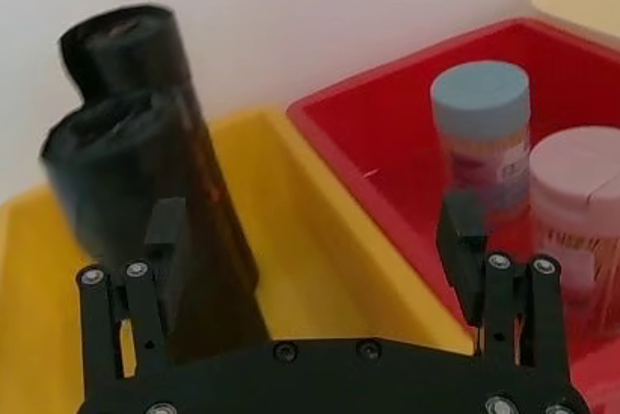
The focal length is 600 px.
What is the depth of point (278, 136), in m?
0.348
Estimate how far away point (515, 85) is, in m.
0.282
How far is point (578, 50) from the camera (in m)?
0.356
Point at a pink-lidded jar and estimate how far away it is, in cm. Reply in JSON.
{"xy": [596, 174], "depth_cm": 22.5}
